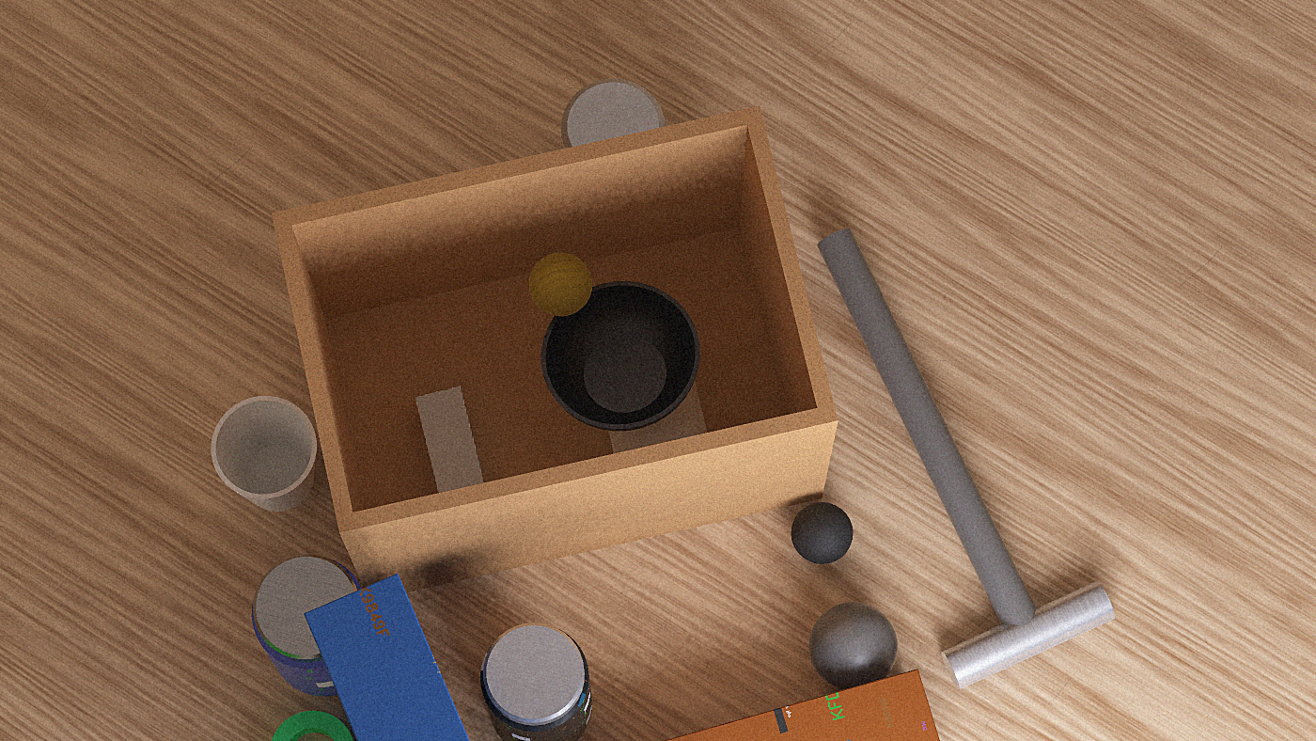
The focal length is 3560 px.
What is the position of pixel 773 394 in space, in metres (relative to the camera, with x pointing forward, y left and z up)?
(2.325, -0.075, -0.016)

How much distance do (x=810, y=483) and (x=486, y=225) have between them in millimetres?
263

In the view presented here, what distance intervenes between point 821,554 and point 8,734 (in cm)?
53.1

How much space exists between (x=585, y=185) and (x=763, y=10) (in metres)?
0.270

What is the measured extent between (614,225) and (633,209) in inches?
1.14

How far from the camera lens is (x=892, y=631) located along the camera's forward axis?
224.8 cm

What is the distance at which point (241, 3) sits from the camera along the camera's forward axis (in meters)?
2.395

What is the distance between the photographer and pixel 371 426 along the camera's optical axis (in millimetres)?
2320

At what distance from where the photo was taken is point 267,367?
2.333m

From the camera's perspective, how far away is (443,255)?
226.0 cm

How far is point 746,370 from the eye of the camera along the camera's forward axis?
2329 millimetres

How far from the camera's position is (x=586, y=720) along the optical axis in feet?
7.356

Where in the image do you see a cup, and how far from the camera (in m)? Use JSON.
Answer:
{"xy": [266, 451], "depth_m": 2.315}

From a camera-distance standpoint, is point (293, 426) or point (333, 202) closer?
point (333, 202)

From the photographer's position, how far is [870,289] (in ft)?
7.612

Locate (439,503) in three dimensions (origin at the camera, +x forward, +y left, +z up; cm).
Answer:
(208.6, 12.8, -7.8)

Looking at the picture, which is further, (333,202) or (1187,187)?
(1187,187)
